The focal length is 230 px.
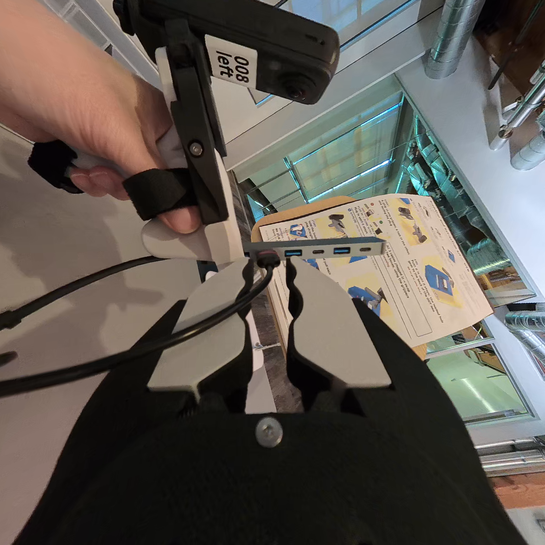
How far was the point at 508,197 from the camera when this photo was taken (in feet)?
7.147

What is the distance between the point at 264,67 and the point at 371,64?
369.3 cm

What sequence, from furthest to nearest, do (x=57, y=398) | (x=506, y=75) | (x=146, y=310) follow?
(x=506, y=75) → (x=146, y=310) → (x=57, y=398)

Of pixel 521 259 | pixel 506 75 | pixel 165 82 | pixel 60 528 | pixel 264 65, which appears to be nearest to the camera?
pixel 60 528

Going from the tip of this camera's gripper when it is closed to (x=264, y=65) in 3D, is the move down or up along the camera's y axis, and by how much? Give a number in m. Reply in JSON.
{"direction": "up", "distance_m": 0.121}

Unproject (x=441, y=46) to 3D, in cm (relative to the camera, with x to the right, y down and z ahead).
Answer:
(169.5, -226.8, 229.7)

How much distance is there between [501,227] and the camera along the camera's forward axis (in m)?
2.163

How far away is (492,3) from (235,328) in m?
4.255

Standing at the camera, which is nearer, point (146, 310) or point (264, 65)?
point (264, 65)

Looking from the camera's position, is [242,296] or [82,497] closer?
[82,497]

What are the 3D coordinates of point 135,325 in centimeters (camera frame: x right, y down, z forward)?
(-17.5, 6.7, 29.1)

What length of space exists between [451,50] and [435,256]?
322.7cm

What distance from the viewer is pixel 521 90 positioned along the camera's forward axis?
2260 mm

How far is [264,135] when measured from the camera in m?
3.142

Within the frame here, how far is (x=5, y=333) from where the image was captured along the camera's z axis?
0.610ft

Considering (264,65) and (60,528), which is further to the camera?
(264,65)

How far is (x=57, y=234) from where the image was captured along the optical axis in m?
0.249

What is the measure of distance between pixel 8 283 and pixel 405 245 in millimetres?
538

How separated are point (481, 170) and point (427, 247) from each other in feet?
9.024

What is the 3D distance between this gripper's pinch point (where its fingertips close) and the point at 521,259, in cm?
297.3

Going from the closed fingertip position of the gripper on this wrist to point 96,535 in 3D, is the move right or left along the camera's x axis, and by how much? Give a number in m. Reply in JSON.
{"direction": "left", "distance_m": 0.028}

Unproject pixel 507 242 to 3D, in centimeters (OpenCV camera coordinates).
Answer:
(220.0, -28.0, 213.6)

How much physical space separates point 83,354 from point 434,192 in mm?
4786

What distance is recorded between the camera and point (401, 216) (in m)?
0.453

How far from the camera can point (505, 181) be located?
2206 millimetres

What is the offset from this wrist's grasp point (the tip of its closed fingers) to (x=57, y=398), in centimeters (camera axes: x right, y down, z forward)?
(-18.7, 11.7, 5.5)

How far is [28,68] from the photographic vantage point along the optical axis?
0.097 meters
